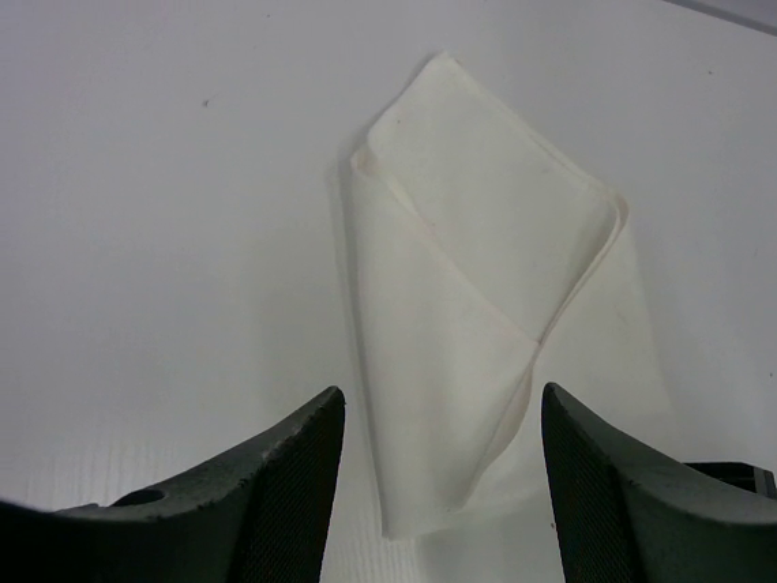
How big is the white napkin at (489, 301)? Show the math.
Physical size ~ 33.8 cm
Edge pixels: (436, 57), (532, 495)
Size in the image = sqrt((532 - 436)**2 + (495 - 57)**2) = 448 px
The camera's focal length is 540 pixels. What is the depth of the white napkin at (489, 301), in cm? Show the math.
Depth = focal length * physical size / size in the image = 540 * 33.8 / 448 = 40.7 cm
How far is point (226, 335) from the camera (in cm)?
31.1
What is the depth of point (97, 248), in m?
0.29
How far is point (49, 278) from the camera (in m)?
0.28
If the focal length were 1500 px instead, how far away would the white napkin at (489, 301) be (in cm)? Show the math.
Depth = focal length * physical size / size in the image = 1500 * 33.8 / 448 = 113.2 cm
